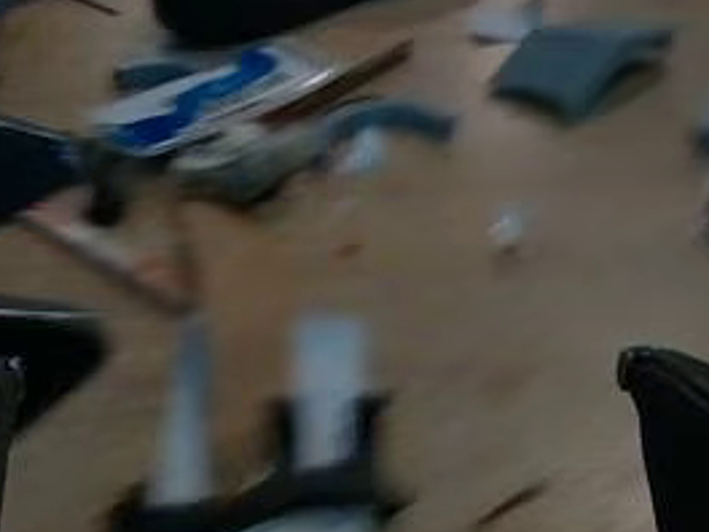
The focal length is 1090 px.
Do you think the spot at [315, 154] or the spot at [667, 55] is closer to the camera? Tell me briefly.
I'd say the spot at [315, 154].
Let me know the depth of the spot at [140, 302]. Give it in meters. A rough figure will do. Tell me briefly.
That's 0.36 m.
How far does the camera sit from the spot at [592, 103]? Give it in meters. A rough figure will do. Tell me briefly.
It's roughly 0.46 m from the lens.
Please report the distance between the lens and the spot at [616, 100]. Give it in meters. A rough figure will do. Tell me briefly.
That's 0.46 m.
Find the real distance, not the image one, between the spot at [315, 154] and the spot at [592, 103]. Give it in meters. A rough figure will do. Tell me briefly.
roughly 0.12 m
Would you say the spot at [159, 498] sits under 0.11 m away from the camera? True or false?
false
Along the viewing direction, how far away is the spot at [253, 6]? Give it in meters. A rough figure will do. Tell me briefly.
0.55 m.
